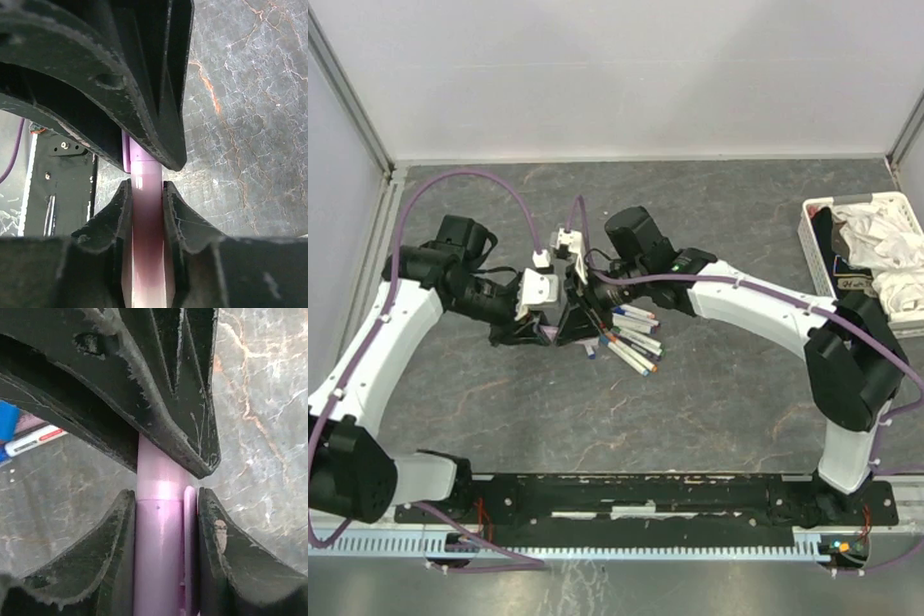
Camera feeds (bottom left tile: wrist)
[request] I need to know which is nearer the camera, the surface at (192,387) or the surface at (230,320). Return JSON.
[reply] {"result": "surface at (192,387)"}
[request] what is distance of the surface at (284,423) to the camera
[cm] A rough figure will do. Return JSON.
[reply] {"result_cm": 31}
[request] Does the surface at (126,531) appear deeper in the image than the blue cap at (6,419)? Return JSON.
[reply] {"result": false}
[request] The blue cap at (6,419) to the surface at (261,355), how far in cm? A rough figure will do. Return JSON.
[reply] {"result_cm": 19}
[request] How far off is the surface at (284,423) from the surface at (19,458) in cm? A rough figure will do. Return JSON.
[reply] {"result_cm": 20}
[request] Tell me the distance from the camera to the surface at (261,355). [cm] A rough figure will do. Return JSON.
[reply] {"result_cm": 31}
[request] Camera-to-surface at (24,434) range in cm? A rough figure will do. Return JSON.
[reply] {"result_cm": 32}
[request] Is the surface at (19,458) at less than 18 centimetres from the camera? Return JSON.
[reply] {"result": false}
